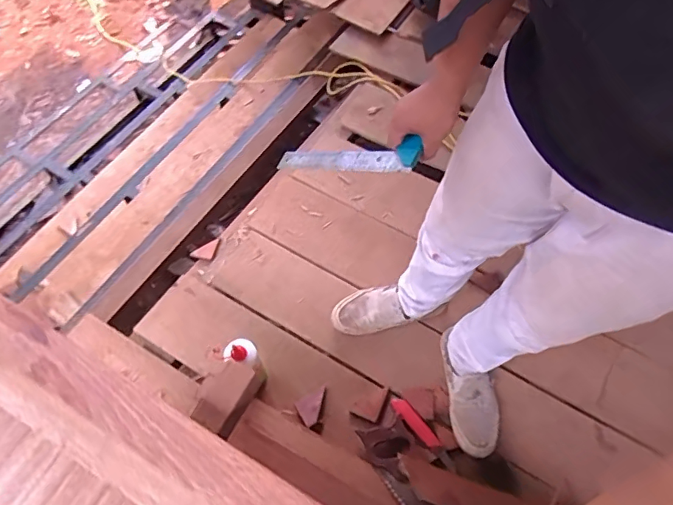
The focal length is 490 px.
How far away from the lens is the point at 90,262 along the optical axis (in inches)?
61.40

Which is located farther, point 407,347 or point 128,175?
point 128,175

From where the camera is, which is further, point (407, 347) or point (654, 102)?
point (407, 347)

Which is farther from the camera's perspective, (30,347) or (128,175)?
(128,175)

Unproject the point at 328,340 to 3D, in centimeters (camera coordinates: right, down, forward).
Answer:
(-1.9, 21.4, 118.9)

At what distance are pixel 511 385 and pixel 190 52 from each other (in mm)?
2246

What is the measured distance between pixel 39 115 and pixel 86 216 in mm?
1024

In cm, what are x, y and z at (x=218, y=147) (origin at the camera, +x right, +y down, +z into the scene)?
(-42.9, -38.0, 176.6)

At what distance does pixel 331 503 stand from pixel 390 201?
746 mm

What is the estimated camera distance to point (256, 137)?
162.6cm

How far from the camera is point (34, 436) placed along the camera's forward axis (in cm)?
60.7

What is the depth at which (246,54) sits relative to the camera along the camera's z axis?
2067mm

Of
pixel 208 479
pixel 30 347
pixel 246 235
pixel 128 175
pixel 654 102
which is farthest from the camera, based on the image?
pixel 128 175

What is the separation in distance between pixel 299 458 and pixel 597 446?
2.098 ft

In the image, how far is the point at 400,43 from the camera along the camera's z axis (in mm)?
1622

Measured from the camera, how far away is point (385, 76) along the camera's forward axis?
158.6 cm

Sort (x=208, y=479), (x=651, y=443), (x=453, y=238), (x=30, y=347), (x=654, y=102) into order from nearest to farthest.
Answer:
(x=654, y=102), (x=208, y=479), (x=30, y=347), (x=453, y=238), (x=651, y=443)

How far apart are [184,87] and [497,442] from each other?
73.44 inches

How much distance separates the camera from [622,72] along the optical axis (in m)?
0.24

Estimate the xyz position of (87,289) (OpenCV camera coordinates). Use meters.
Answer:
(-0.757, 0.113, 1.479)

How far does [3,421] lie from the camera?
2.026ft

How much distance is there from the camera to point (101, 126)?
224.6cm

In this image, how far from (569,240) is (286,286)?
2.535 ft
